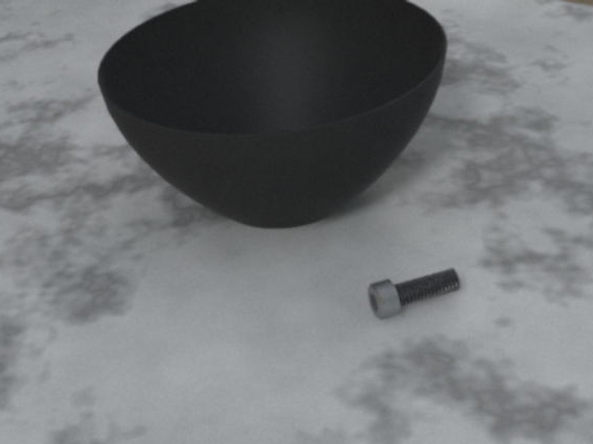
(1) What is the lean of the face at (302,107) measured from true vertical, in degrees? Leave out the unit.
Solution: 40
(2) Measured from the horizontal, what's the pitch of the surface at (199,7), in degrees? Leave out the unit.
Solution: 83
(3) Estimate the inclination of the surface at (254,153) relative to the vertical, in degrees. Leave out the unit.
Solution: 7
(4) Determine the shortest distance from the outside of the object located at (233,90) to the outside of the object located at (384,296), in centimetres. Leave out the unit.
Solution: 4
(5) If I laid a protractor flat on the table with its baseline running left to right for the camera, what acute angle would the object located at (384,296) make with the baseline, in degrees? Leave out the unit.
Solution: 19
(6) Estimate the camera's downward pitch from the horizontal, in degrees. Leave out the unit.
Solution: 35
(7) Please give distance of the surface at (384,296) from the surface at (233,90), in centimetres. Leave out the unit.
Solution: 14
